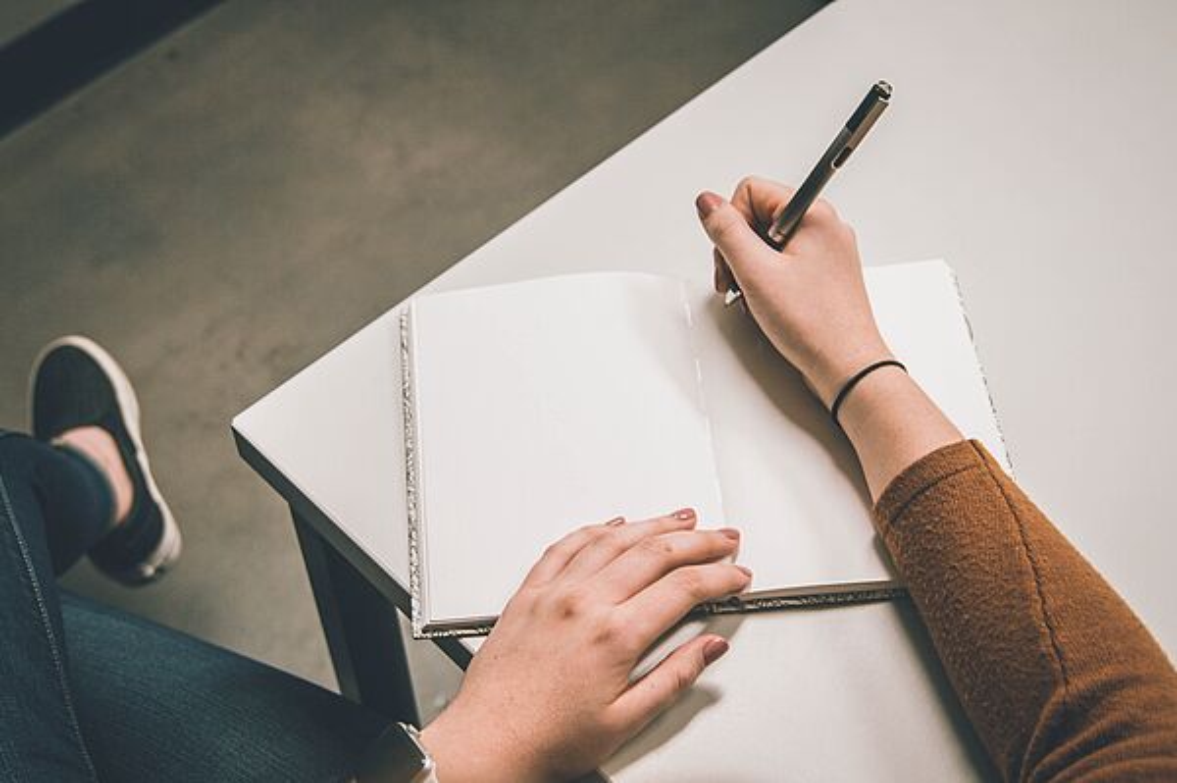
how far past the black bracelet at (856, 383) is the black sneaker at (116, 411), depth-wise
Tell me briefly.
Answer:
Looks like 24.7 in.
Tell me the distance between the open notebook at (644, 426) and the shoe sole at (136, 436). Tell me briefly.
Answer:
About 29.7 in, straight-line.
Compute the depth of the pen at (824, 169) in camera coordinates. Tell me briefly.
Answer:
Roughly 34.2 in from the viewpoint.
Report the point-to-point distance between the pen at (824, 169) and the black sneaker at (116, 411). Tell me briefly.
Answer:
32.4 in or so.
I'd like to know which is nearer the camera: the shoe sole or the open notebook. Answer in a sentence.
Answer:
It looks like the open notebook is nearer.
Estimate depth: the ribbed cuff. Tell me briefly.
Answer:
About 32.5 in from the camera.
